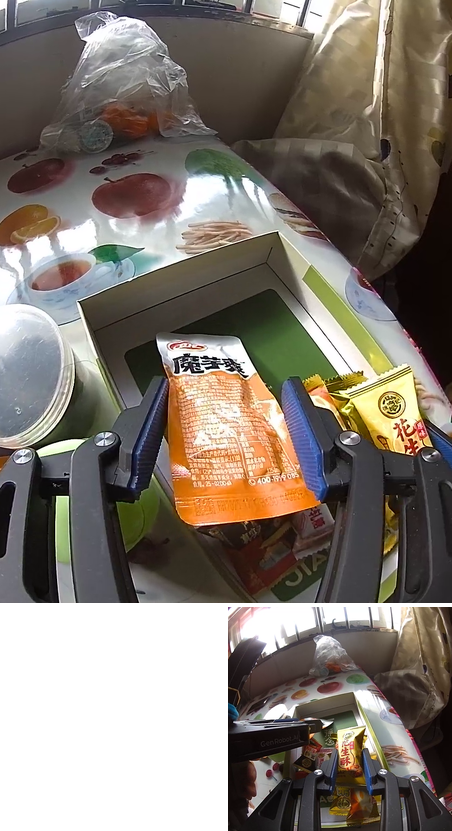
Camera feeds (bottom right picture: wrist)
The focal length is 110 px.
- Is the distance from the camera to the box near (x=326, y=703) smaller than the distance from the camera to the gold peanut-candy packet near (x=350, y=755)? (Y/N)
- N.
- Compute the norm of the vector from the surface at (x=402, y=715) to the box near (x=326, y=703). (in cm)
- 40.4 centimetres.
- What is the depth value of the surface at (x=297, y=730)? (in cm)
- 8.2 centimetres.
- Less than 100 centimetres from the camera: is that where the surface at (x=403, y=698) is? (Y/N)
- Y.
